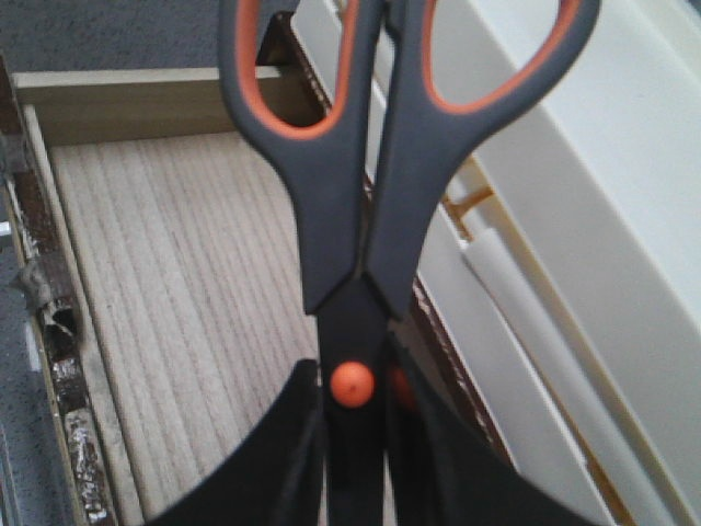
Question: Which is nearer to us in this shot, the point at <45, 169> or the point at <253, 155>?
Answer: Pretty sure it's the point at <45, 169>.

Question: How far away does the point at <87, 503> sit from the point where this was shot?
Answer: Depth: 18.5 centimeters.

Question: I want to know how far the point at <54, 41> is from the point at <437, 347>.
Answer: Around 45.2 centimeters.

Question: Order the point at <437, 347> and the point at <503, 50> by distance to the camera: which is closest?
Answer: The point at <503, 50>, I think.

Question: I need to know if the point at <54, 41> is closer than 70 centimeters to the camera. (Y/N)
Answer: Y.

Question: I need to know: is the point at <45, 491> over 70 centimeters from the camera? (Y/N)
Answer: N.

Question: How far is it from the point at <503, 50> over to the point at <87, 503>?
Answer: I'd say 21.7 centimeters.

